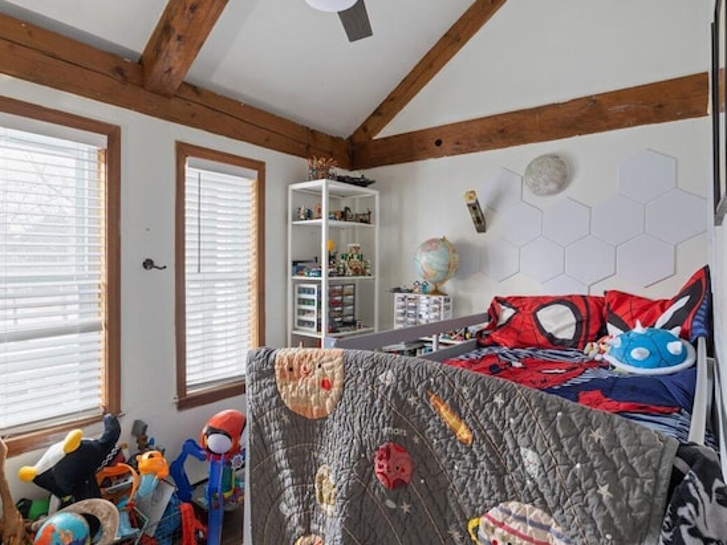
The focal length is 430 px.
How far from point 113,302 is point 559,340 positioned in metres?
2.36

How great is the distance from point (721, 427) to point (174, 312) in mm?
2374

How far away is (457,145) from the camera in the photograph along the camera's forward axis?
10.3ft

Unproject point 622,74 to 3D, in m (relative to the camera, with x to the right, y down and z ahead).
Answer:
(1.52, -1.17, 2.58)

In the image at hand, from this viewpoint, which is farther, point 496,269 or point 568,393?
point 496,269

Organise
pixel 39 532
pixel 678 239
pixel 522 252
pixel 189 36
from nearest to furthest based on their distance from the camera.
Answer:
1. pixel 39 532
2. pixel 189 36
3. pixel 678 239
4. pixel 522 252

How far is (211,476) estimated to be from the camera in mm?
2095

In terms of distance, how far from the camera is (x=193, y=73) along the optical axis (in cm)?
243

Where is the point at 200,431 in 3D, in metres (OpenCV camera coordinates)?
(-1.00, 0.97, 2.57)

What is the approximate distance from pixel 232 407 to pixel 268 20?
2366 mm

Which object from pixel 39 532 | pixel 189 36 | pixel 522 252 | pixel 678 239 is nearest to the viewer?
pixel 39 532

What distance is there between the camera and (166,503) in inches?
78.5

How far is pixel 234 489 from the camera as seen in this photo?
224cm

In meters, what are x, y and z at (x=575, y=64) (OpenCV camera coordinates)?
(1.31, -1.30, 2.71)

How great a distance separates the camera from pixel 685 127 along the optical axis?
2.41 m

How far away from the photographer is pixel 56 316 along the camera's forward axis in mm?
1955

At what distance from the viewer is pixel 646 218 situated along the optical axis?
2.50 metres

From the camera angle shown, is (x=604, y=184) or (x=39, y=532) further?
(x=604, y=184)

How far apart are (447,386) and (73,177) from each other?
212cm

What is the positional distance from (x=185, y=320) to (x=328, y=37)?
6.35 ft

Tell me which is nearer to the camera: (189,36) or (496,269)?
(189,36)

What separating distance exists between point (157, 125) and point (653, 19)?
2.86 metres

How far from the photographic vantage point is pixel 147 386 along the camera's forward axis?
7.51 feet
